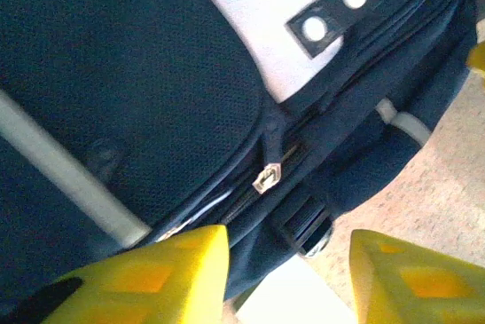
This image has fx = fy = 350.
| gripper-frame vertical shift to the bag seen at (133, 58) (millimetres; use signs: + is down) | -26 |
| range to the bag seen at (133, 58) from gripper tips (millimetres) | 113 |
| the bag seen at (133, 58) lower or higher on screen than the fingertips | higher |
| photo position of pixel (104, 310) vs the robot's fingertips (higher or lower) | lower |
